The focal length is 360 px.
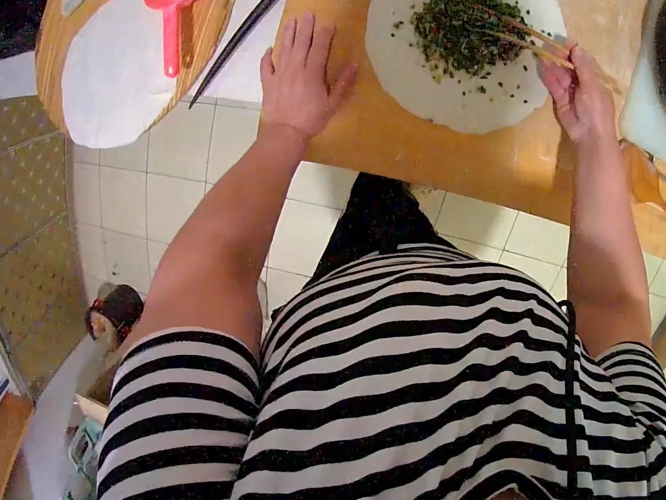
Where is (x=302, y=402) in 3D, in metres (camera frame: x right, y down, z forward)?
(-0.018, 0.074, 0.164)

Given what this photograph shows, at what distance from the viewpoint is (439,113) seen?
0.413m

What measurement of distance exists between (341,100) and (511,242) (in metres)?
1.134

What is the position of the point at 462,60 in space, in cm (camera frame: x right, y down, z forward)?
(14.5, -23.7, 37.0)

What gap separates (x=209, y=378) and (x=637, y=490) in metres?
0.256

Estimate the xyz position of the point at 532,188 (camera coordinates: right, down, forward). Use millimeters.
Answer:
(274, -92, 435)

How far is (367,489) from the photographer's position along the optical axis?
12.8cm

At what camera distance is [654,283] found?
1.203 metres

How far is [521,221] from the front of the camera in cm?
124.2

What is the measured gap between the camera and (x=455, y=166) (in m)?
0.442

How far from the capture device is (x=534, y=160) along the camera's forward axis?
0.417 m

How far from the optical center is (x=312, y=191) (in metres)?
1.195

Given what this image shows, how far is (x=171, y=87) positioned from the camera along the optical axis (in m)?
0.433

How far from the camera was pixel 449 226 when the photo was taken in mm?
1243
